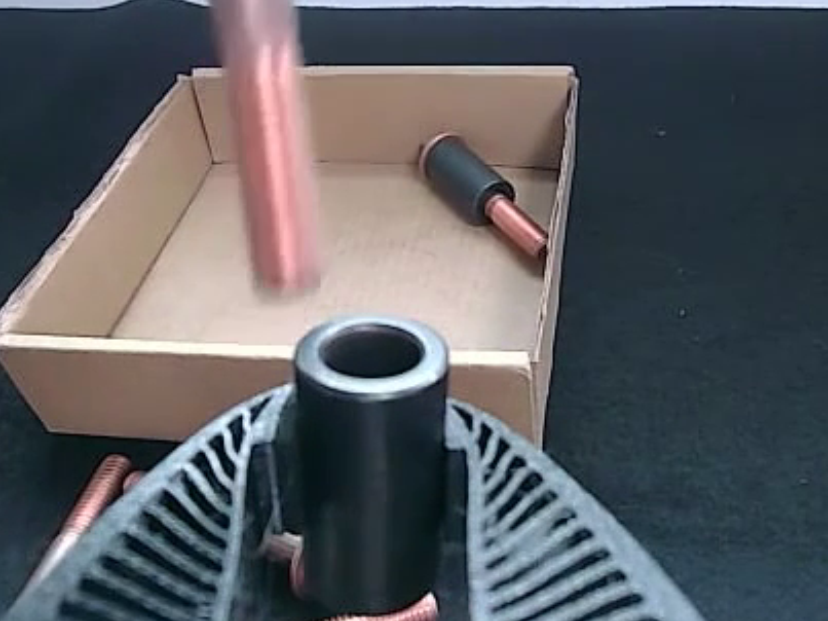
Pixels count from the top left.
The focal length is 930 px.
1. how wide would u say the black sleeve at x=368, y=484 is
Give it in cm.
Approximately 1.9 cm.
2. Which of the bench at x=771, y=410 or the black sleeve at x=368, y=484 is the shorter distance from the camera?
The black sleeve is closest.
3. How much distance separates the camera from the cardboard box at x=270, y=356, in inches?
Roughly 9.7 in.
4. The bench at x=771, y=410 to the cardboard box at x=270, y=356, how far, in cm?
14.6 cm
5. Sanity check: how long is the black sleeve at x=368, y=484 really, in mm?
39 mm end to end.
